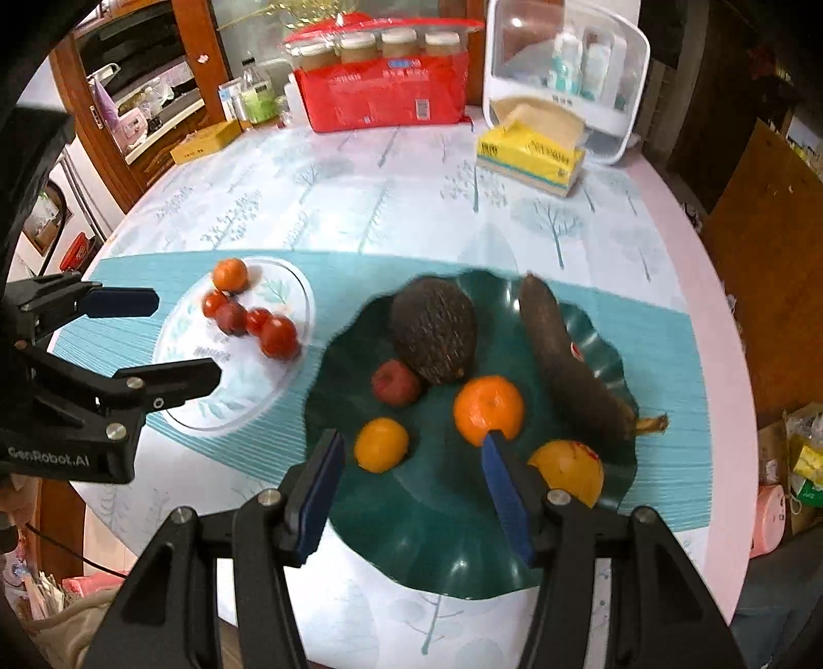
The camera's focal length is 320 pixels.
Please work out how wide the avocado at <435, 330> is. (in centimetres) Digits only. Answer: 5.7
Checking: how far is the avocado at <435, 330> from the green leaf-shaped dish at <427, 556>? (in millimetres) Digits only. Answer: 144
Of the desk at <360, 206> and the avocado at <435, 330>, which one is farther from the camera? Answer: desk
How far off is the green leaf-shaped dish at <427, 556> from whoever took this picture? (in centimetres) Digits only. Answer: 16.7
